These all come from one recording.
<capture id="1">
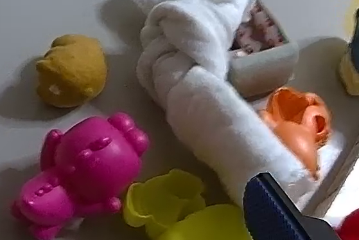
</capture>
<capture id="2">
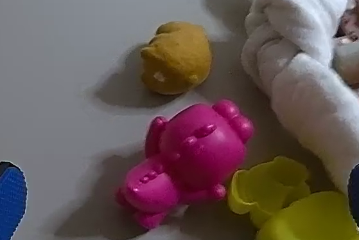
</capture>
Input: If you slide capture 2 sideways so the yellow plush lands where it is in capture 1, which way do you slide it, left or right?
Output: left
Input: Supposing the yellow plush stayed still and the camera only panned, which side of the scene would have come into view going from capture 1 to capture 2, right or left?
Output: left
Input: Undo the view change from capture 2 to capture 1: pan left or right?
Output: left
